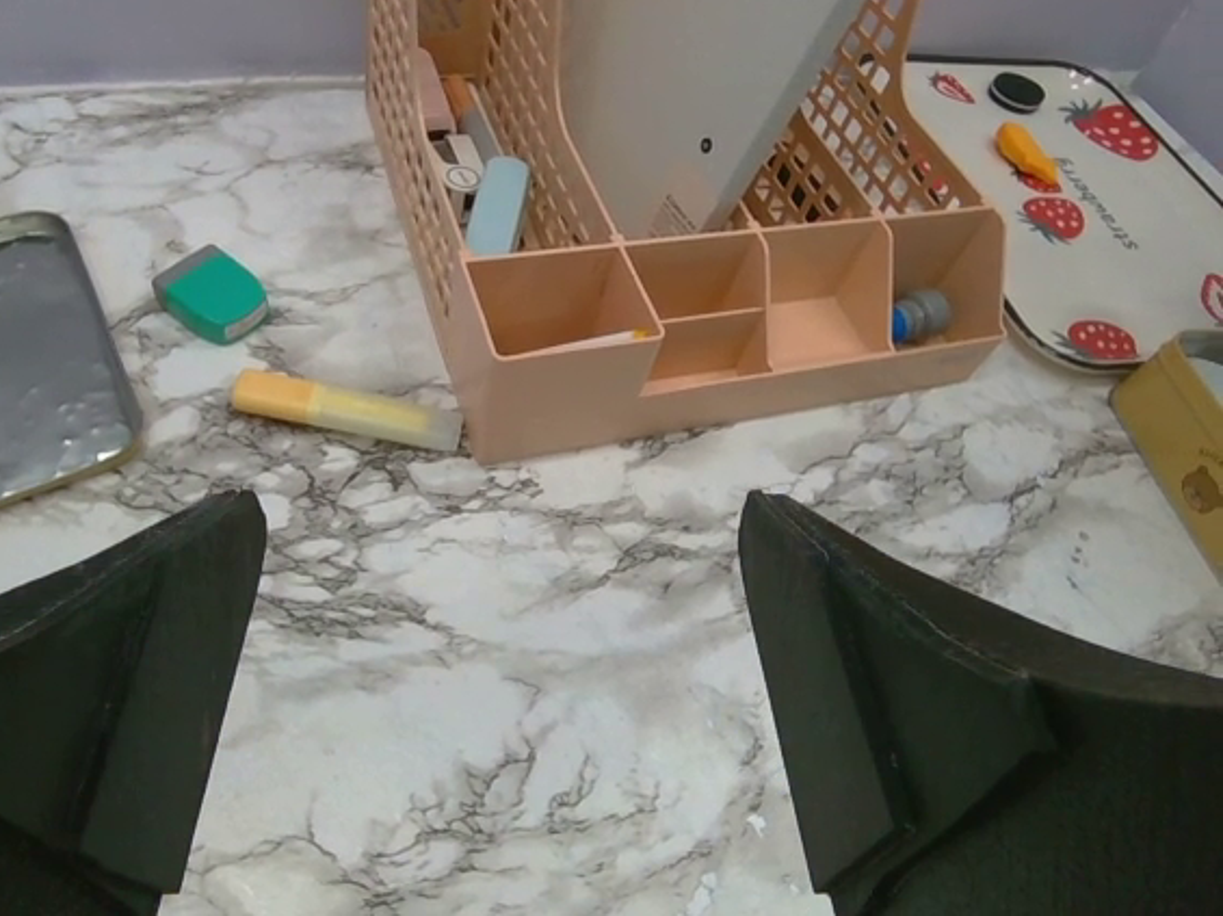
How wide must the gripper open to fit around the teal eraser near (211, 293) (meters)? Roughly 0.056 meters.
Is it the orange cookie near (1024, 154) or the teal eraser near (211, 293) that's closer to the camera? The teal eraser, it seems.
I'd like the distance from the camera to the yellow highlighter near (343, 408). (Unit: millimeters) It's about 433 millimeters away.
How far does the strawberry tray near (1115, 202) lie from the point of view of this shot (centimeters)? 67.4 centimeters from the camera.
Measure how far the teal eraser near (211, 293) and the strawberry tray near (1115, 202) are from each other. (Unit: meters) Best guess: 0.685 meters.
